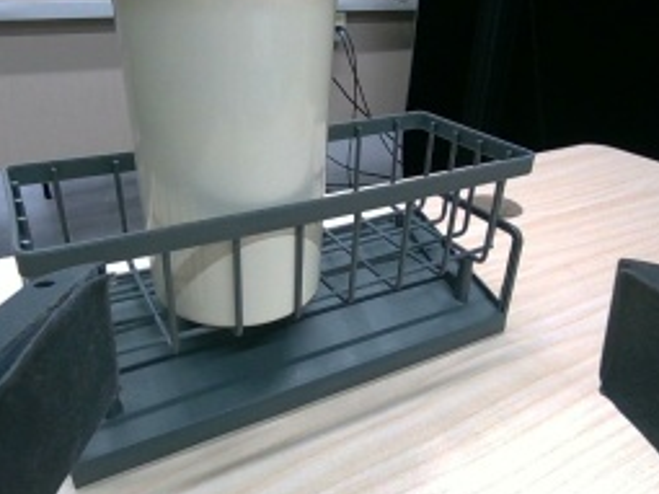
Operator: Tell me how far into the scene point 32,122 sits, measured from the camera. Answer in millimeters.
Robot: 1361 mm.
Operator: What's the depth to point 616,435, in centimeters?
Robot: 25.5 cm.
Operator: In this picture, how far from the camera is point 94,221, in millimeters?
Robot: 1886 mm.
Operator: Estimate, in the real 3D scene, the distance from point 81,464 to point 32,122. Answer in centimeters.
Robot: 136.9 cm.
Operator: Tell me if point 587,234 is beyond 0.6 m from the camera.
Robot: No.
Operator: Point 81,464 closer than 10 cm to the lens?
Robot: No.
